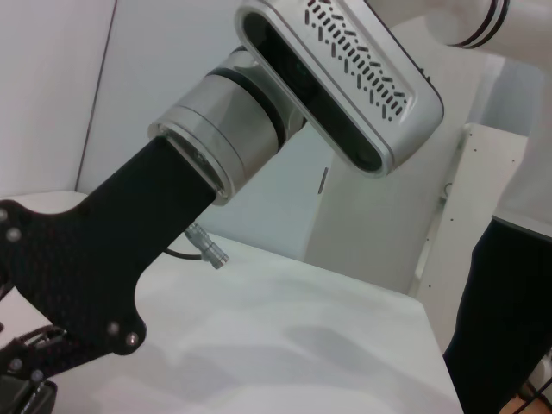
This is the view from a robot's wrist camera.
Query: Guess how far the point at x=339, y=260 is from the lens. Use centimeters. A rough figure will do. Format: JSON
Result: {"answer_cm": 181}
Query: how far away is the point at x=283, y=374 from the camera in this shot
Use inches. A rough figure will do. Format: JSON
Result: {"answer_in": 17}
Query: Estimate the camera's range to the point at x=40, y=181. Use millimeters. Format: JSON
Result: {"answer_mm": 791}
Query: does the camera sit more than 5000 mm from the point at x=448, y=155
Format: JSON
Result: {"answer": false}
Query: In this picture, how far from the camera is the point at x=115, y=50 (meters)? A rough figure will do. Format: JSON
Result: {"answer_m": 0.85}
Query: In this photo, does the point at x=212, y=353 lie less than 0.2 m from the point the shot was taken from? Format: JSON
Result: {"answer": false}
